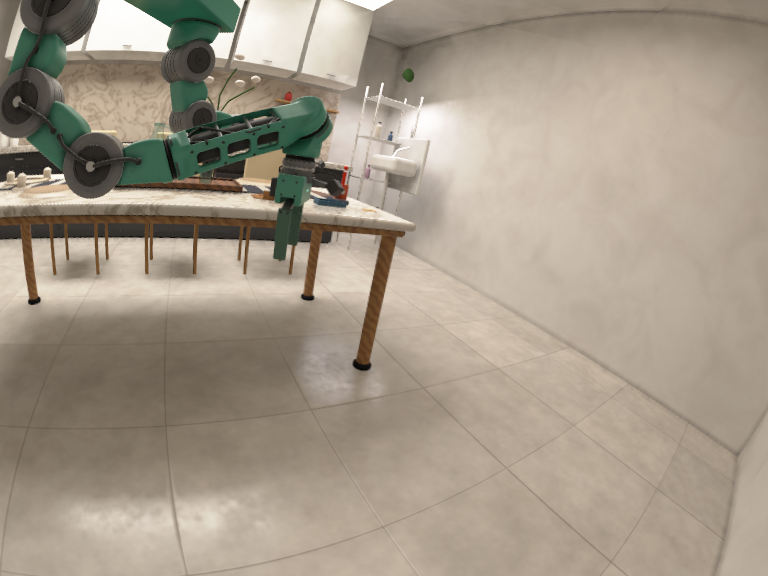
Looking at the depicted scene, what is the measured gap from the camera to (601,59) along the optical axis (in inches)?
80.69

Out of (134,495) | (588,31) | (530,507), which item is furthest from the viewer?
(588,31)

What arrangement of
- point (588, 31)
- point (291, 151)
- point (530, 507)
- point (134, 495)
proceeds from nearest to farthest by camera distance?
point (291, 151), point (134, 495), point (530, 507), point (588, 31)

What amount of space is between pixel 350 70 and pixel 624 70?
2859 mm

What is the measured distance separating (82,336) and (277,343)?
1.103 m

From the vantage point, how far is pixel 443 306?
111.75 inches

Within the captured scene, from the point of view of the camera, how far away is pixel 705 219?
156.7cm

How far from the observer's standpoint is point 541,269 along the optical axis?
2.794m

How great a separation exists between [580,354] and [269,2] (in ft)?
14.819

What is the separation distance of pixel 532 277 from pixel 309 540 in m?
2.720

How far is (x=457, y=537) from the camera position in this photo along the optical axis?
878 mm

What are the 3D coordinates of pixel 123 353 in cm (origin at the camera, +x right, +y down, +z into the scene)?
(-125.1, 31.5, 130.4)

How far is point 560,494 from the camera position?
1.079 metres

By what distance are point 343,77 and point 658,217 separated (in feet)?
11.243

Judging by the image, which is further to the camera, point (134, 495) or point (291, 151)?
point (134, 495)

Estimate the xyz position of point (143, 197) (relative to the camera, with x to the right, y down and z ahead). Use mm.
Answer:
(-840, -316, 971)

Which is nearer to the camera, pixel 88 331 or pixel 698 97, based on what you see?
pixel 88 331

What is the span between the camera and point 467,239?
3.553 meters

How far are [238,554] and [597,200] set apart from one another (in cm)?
299.8

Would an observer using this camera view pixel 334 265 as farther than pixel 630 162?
Yes

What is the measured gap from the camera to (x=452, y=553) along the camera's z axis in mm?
818

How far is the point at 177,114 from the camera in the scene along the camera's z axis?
711 millimetres

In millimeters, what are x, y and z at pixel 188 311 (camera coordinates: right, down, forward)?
(-1175, 141, 1839)
